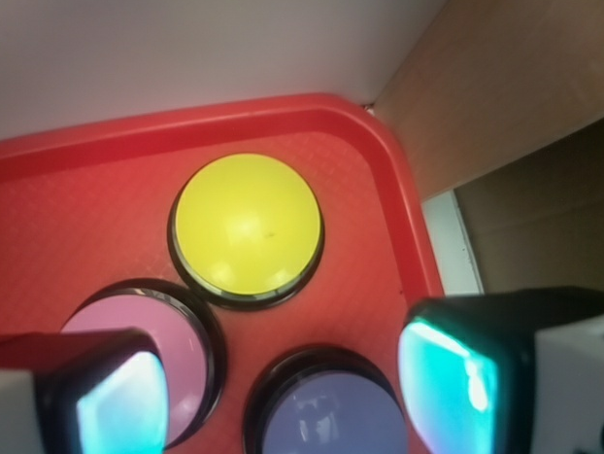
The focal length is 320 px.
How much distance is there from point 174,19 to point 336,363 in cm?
16.9

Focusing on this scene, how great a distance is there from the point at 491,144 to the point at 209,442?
0.20 metres

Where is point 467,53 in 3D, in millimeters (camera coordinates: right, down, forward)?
(74, -77, 140)

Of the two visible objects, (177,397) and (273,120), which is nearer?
(177,397)

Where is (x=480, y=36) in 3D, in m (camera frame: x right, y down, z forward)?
(0.075, -0.080, 0.131)

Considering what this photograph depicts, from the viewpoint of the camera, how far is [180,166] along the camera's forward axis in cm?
18.4

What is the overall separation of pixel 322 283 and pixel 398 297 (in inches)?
1.88

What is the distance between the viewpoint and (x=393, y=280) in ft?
0.64

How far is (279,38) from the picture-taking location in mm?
148

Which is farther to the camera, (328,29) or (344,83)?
(344,83)

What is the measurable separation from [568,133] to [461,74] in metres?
0.06

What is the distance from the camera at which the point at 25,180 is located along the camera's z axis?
0.16 metres

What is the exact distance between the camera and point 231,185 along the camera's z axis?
0.15m

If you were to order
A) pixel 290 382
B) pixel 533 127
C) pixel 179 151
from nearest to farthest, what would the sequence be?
pixel 533 127 → pixel 290 382 → pixel 179 151

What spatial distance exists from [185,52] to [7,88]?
86mm

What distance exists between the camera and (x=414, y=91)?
0.580 ft

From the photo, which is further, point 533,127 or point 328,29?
point 328,29

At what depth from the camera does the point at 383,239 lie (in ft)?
0.65

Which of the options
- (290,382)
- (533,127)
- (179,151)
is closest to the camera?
(533,127)

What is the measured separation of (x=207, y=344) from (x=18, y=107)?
0.493ft

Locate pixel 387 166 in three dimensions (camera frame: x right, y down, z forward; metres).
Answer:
(0.052, -0.036, 0.194)

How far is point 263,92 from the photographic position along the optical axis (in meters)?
0.18

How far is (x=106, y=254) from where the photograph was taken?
16.6 cm
